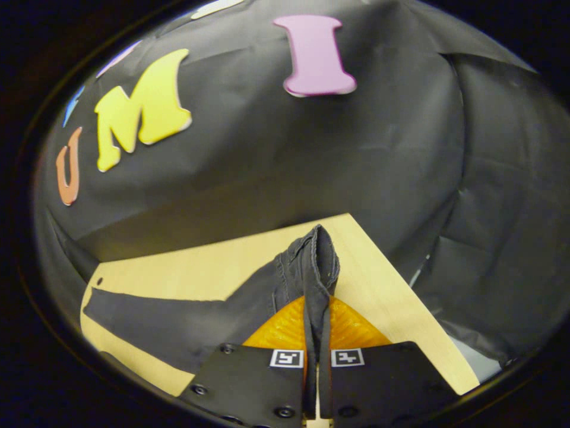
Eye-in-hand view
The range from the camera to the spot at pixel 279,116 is 14.2 inches.
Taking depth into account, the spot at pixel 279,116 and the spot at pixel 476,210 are 26.4 inches apart.
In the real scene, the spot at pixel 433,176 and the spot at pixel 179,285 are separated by 29.4 inches, point to point.
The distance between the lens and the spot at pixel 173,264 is 18.2 inches.
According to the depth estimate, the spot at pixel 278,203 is 18.7 inches from the camera.
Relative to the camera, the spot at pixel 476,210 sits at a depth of 15.3 inches.
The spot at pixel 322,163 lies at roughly 17.1 inches from the camera.
